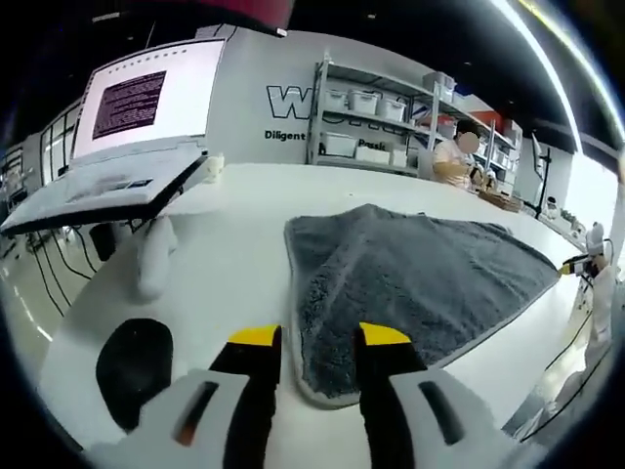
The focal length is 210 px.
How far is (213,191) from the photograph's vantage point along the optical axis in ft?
1.69

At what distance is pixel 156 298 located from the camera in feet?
0.52

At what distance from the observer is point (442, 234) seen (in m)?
0.37

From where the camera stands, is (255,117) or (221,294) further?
(255,117)

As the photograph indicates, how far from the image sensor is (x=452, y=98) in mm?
2065

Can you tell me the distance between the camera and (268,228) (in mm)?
334

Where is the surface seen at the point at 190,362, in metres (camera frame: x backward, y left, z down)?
(-0.113, 0.096, 0.098)

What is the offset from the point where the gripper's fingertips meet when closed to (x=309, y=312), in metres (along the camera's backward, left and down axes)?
(-0.050, 0.004, 0.019)

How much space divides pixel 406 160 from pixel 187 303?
9.925 ft

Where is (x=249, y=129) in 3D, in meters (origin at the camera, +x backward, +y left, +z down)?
(-2.349, 0.877, -1.368)

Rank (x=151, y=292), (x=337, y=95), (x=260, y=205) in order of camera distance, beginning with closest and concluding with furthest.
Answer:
(x=151, y=292), (x=260, y=205), (x=337, y=95)

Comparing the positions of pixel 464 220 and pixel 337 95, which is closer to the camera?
pixel 464 220

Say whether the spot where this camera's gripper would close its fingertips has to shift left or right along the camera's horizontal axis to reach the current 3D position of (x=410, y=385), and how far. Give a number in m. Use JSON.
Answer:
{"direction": "right", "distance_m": 0.034}

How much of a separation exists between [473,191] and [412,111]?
2132 millimetres

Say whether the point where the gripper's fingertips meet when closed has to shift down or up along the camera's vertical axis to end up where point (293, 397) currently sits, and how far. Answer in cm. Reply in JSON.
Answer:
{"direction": "down", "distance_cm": 5.9}

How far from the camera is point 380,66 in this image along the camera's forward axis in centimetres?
217.3

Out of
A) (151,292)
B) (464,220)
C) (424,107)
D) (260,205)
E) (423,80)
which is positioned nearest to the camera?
(151,292)

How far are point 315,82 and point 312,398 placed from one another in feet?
9.79

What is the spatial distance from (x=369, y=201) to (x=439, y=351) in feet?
1.47

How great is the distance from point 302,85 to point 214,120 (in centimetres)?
124.3

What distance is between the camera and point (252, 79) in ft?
6.66

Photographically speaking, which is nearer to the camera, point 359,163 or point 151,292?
point 151,292

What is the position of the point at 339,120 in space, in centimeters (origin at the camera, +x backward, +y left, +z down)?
(-252.9, -31.4, -156.4)

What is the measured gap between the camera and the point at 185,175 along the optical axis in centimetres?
18.0

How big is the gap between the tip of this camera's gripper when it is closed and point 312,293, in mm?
71

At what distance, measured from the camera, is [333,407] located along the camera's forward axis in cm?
10.0

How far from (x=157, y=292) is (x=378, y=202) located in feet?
1.73
